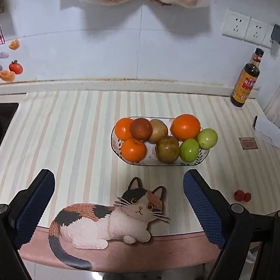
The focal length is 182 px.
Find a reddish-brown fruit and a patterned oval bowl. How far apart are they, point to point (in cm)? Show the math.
Reddish-brown fruit: pixel (140, 128), depth ≈ 41.8 cm
Patterned oval bowl: pixel (202, 155), depth ≈ 44.3 cm
Gap in the image plane ≈ 18.8 cm
Depth gap = 44.3 − 41.8 = 2.5 cm
Distance = √(gap in the image plane² + depth gap²) = √(18.8² + 2.5²) = 19.0 cm
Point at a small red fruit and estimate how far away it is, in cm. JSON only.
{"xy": [242, 195], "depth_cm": 35.8}
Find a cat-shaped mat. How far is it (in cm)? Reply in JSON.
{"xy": [114, 215], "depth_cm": 37.0}
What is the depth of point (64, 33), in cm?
48.4
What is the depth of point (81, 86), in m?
0.630
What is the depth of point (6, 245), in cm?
4.9
